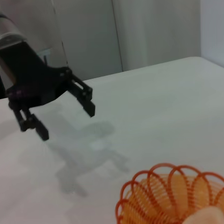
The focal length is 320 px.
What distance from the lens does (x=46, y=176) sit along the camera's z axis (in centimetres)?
48.6

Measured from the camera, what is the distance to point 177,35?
1.246 m

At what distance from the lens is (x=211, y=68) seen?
80.9 cm

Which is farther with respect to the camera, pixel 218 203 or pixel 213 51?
pixel 213 51

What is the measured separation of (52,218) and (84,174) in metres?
0.088

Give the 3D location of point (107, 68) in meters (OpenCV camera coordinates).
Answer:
(-0.028, -0.292, 2.150)

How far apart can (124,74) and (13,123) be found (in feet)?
1.038

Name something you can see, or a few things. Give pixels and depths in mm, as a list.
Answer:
- basket [170,190]: 367 mm

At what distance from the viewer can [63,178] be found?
0.477 m

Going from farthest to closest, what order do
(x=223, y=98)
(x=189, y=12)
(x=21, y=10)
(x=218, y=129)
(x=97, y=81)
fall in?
1. (x=21, y=10)
2. (x=189, y=12)
3. (x=97, y=81)
4. (x=223, y=98)
5. (x=218, y=129)

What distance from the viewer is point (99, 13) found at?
1.983 metres

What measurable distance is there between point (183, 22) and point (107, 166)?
2.746 ft

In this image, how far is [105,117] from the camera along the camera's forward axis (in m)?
0.633

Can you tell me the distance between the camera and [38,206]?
431 millimetres

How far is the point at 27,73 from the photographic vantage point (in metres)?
0.389

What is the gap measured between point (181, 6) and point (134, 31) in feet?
2.080

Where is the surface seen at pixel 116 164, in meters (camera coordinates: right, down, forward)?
(0.007, 0.081, 0.488)

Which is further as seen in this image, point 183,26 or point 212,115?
point 183,26
